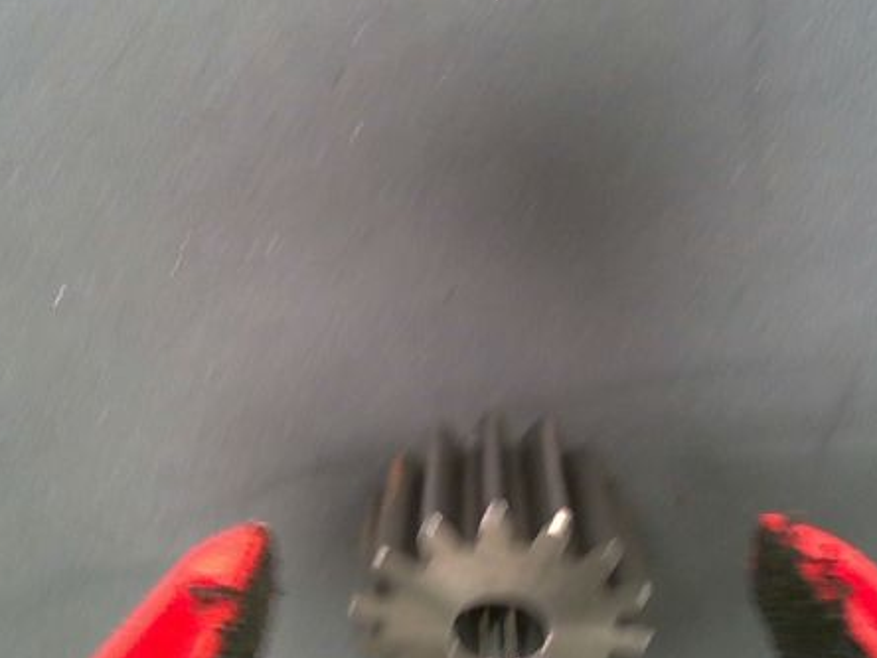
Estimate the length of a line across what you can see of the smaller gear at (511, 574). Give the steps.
Real size ~ 3.7 cm
Endpoints: (366, 639), (625, 523)
Apparent size = sqrt((625 - 366)**2 + (639 - 523)**2) = 284 px
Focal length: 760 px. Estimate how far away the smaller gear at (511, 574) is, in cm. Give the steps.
Depth = focal length * real size / apparent size = 760 * 3.7 / 284 = 9.9 cm
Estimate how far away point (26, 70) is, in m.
0.113
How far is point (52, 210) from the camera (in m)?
0.122
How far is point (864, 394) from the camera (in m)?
0.134
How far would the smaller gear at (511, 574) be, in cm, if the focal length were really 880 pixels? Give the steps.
Depth = focal length * real size / apparent size = 880 * 3.7 / 284 = 11.5 cm
